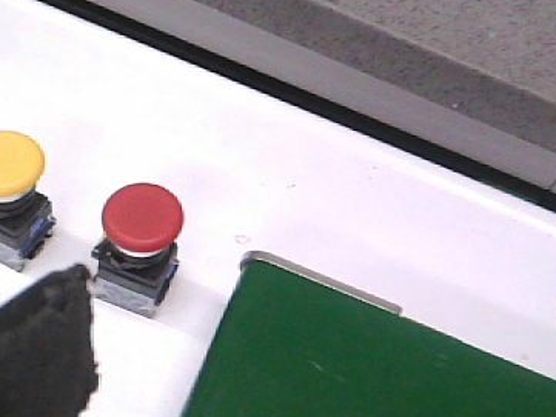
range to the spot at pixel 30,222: 397 millimetres
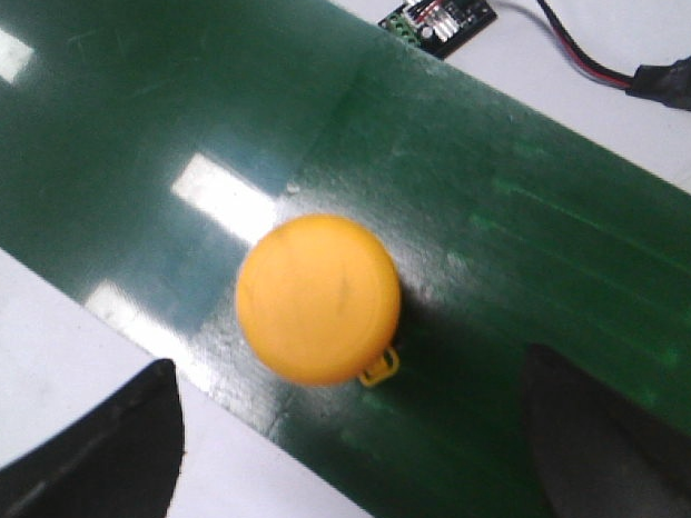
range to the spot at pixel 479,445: 184 millimetres
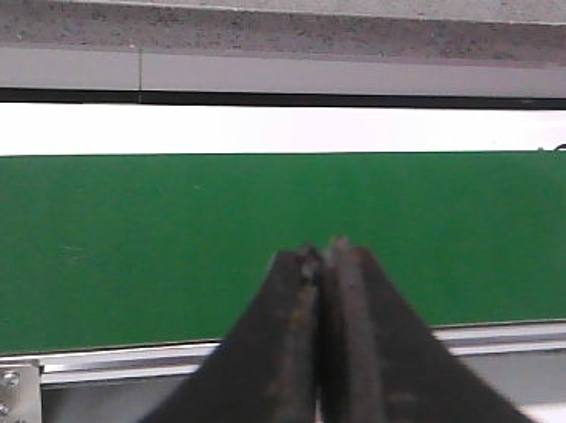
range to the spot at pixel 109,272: 401 millimetres
